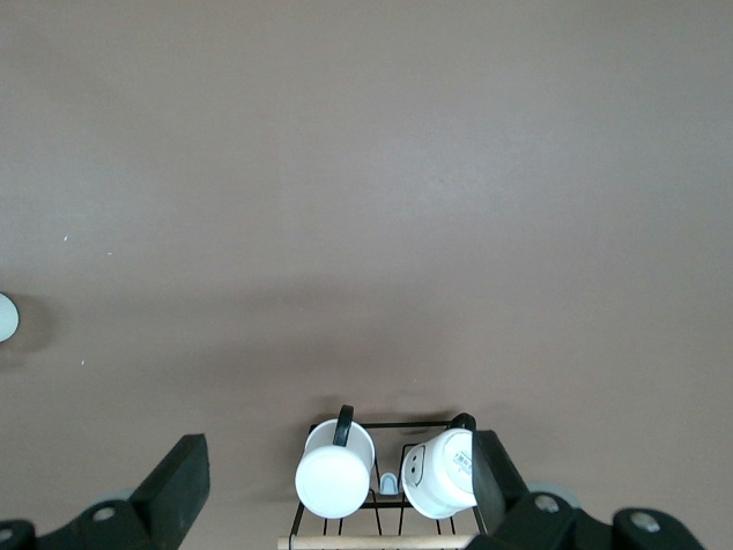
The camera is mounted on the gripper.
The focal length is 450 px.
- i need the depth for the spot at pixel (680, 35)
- 57.6 centimetres
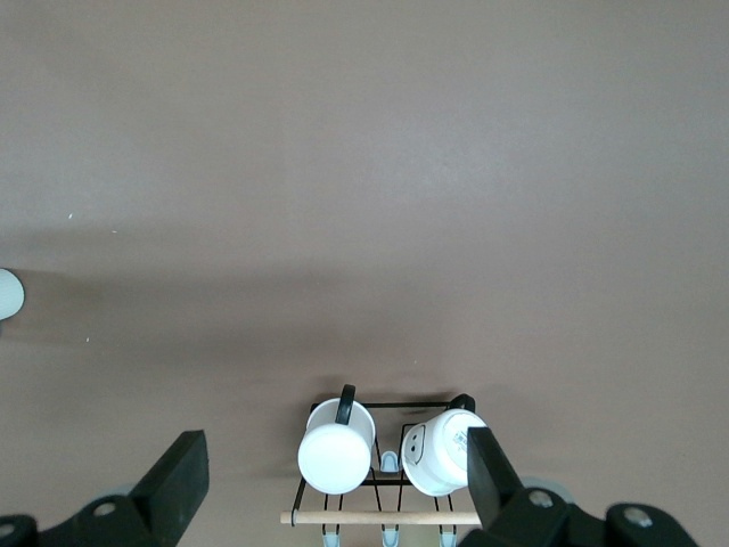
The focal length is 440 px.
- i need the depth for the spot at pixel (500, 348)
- 64.6 centimetres
